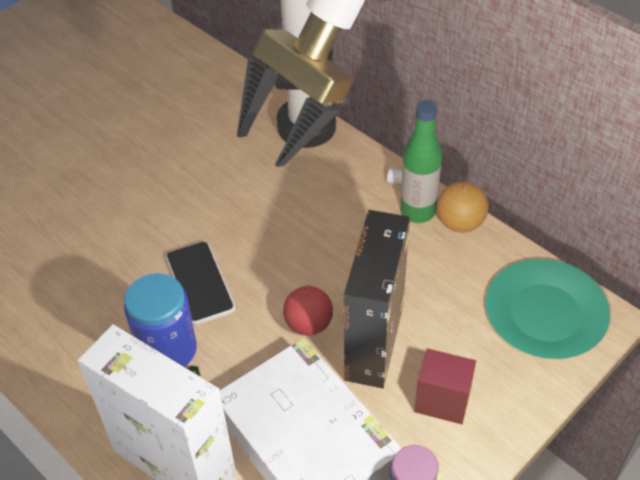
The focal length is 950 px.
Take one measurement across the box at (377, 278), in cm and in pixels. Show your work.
True size ~ 25.7 cm
Edges: (357, 383), (391, 213)
Size in pixels = sqrt((391 - 357)**2 + (383 - 213)**2) = 173 px
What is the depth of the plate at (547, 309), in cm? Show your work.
True size ~ 18.4 cm
Edges: (487, 289), (607, 329)
Size in pixels = sqrt((607 - 487)**2 + (329 - 289)**2) = 126 px
Distance = focal length * true size / size in pixels = 950 * 18.4 / 126 = 138.7 cm
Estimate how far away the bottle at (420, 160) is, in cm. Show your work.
True size ~ 5.7 cm
Edges: (403, 160), (440, 162)
Size in pixels = sqrt((440 - 403)**2 + (162 - 160)**2) = 37 px
Distance = focal length * true size / size in pixels = 950 * 5.7 / 37 = 146.4 cm
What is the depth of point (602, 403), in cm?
200.8
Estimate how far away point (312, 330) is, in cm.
138.9
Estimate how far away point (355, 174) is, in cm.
163.8
